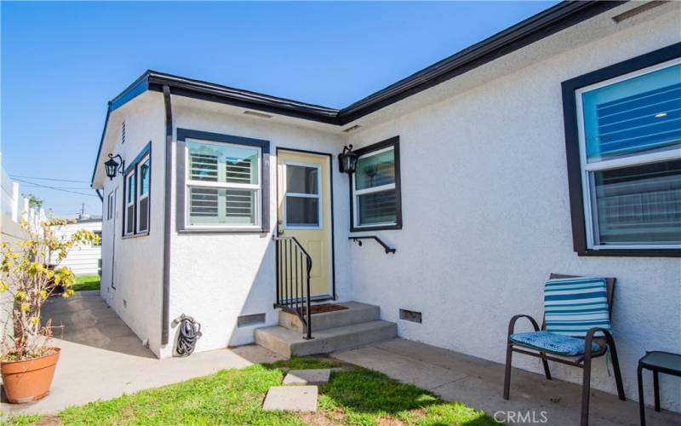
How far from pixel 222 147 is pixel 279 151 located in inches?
31.5

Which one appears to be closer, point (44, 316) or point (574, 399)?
point (574, 399)

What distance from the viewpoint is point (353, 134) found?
5.62 meters

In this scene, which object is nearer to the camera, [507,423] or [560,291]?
[507,423]

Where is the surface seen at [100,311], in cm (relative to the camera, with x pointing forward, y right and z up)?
(734, -495, -203)

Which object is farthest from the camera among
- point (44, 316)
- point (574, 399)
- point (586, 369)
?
point (44, 316)

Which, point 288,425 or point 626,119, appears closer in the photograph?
point 288,425

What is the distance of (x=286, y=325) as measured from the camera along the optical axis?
4.63 m

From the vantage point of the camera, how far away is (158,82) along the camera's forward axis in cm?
388

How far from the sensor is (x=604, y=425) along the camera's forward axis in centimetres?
233

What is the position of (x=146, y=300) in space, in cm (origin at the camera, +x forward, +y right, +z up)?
(479, -261, -117)

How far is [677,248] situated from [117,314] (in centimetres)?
823

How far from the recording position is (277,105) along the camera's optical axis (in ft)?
15.2

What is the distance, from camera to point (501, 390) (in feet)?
9.60

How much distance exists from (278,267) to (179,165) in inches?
72.3

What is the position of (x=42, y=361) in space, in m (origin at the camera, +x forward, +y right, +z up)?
(2.98, -2.50, -1.25)

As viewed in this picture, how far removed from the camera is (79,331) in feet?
18.4

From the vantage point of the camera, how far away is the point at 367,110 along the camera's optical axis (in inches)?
189

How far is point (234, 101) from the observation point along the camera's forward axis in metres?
4.40

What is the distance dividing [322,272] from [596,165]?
12.0 feet

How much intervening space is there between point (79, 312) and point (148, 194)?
418cm

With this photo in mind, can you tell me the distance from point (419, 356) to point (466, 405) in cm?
123

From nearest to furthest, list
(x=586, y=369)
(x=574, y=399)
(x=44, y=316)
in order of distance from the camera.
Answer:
(x=586, y=369) → (x=574, y=399) → (x=44, y=316)
